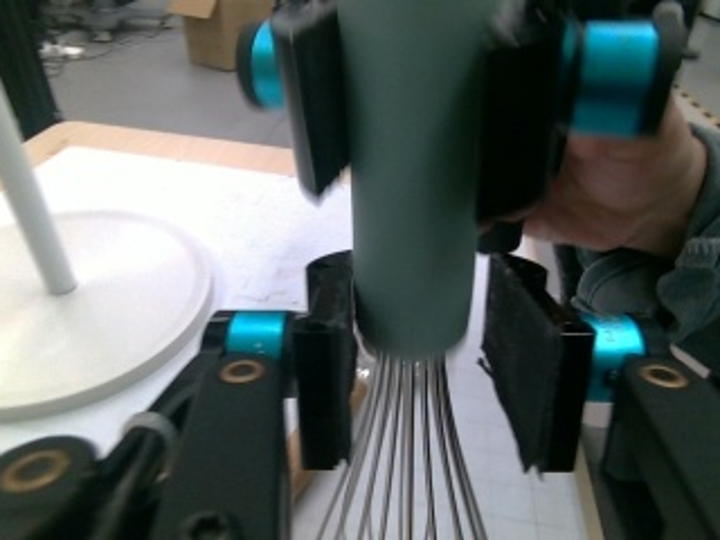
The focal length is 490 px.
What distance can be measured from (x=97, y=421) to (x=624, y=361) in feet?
0.978

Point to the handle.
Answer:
[408, 203]

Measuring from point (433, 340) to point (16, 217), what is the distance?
31.9 centimetres

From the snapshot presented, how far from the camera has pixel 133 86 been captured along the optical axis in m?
2.361

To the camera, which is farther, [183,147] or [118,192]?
[183,147]

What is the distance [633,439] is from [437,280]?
3.9 centimetres

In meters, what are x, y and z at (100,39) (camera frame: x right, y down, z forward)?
(-1.522, -1.354, 2.864)

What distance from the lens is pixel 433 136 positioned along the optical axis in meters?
0.091

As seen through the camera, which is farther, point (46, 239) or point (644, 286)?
point (46, 239)

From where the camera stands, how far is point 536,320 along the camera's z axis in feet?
0.243

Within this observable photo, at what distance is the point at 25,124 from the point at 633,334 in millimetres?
1462

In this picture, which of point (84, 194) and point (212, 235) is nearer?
point (212, 235)

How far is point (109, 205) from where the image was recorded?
0.456 metres

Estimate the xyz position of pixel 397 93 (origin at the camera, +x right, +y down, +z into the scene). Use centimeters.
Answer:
(0.7, -3.4, 9.2)

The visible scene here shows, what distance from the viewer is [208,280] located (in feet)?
1.218

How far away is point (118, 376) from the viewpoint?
0.975 feet

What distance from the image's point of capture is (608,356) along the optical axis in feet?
0.229

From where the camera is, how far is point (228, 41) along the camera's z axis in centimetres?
257.0
